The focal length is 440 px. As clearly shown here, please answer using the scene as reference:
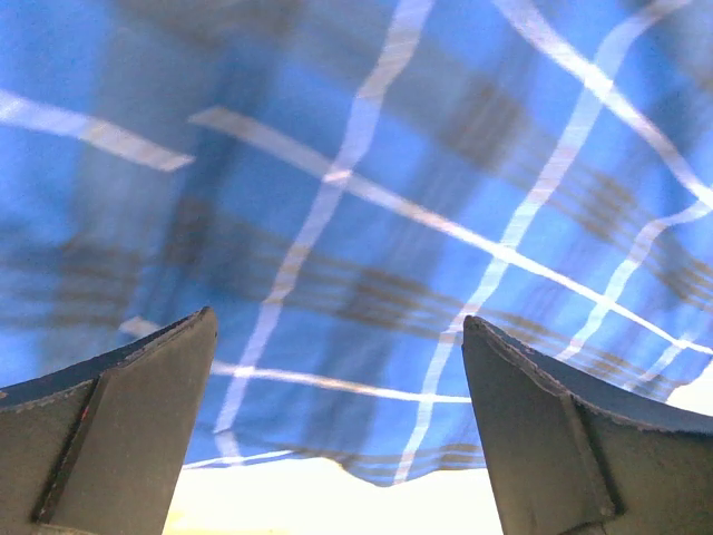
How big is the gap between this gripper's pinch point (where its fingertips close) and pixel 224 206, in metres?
0.079

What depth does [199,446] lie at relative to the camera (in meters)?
0.224

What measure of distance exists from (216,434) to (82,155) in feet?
0.481

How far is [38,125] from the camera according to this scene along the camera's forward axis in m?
0.155

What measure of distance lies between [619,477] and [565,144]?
0.221m

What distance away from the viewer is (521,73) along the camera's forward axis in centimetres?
21.1

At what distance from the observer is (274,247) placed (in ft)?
0.672

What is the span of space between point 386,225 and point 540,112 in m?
0.101

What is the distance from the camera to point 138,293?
196mm

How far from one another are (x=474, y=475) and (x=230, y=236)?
32.1cm

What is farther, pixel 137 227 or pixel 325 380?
pixel 325 380

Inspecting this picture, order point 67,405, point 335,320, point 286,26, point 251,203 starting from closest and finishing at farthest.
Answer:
1. point 67,405
2. point 286,26
3. point 251,203
4. point 335,320

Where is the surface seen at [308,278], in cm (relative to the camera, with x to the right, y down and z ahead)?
(-2.3, 0.4, 21.8)

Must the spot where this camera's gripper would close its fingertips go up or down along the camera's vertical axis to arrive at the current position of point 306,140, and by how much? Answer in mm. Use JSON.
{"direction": "up", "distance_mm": 73}

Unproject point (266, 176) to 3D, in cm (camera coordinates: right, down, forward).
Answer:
(-3.8, -4.0, 18.8)

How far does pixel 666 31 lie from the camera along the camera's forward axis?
23.0cm

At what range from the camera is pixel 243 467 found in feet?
0.886

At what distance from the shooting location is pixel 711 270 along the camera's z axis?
14.15 inches

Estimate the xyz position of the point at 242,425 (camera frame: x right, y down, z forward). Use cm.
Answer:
(-6.0, 8.3, 23.2)

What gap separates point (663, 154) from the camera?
27.4cm

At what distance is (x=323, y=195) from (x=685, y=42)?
0.219 meters

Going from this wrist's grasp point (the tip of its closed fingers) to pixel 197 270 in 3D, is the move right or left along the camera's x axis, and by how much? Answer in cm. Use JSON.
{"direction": "left", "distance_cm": 6.5}

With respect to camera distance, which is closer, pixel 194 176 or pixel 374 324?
pixel 194 176

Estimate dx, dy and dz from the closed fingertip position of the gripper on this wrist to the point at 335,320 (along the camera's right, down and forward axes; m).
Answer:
(-0.004, 0.009, 0.086)

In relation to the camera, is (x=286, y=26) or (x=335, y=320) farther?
(x=335, y=320)

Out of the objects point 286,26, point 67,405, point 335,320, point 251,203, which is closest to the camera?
point 67,405

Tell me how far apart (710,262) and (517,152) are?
244 mm
